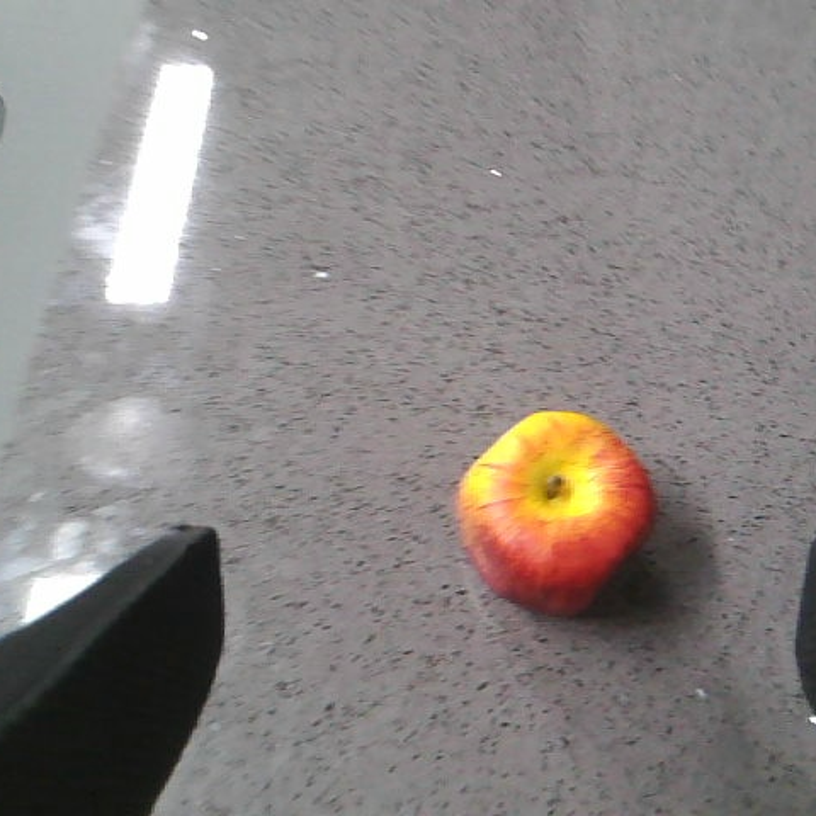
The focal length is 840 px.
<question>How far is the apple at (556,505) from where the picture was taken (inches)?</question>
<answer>Depth: 11.1 inches.</answer>
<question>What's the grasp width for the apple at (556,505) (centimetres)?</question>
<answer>Probably around 5.9 centimetres.</answer>
